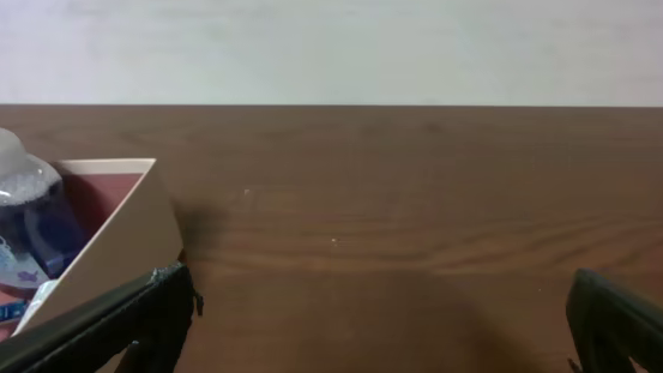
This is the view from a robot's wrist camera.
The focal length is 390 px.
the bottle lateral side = left
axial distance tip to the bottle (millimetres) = 143
